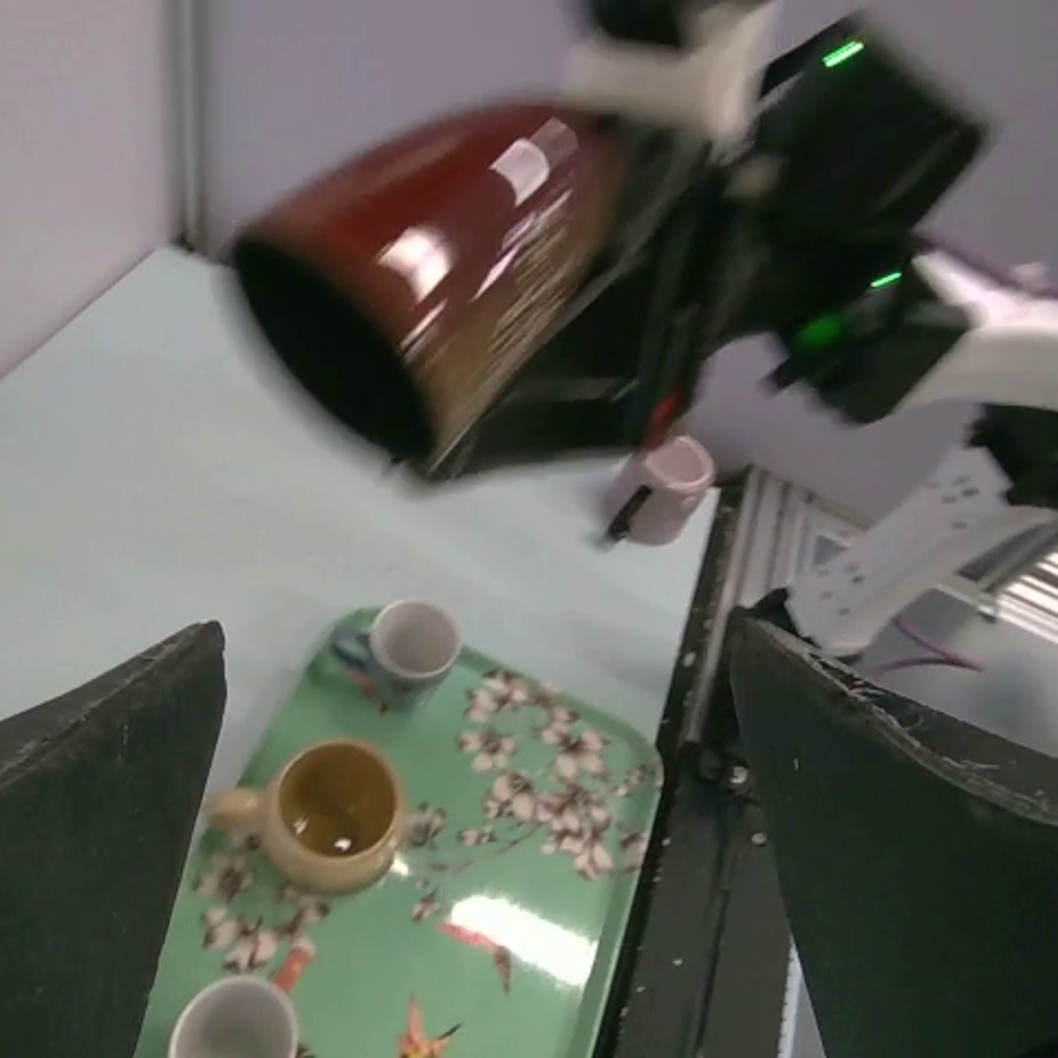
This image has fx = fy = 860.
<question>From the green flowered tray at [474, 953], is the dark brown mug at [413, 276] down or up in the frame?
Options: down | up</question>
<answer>up</answer>
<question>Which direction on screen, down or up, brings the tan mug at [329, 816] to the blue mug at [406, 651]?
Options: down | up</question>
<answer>up</answer>
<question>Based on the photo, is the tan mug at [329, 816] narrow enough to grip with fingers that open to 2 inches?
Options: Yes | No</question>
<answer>No</answer>
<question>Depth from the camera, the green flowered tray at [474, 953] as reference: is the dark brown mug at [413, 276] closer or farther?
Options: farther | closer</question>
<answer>closer</answer>
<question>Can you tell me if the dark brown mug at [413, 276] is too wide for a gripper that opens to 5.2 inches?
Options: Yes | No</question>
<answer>No</answer>
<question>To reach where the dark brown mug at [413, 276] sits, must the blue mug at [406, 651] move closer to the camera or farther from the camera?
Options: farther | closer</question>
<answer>closer</answer>
